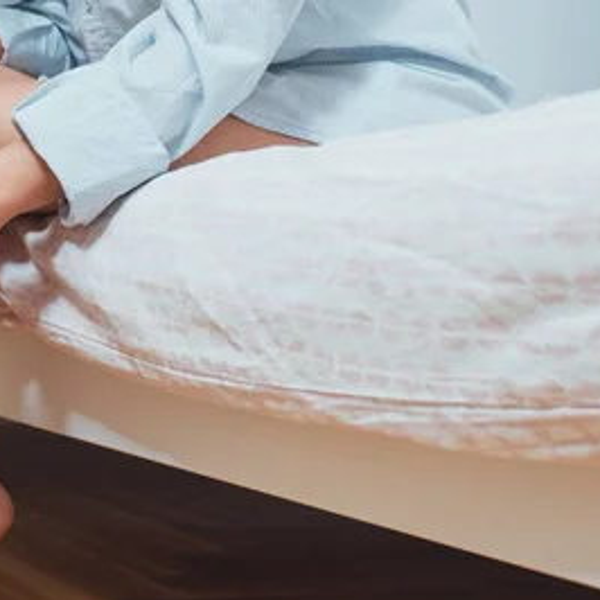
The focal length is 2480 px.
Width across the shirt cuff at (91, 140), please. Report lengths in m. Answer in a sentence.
It's about 0.13 m across.
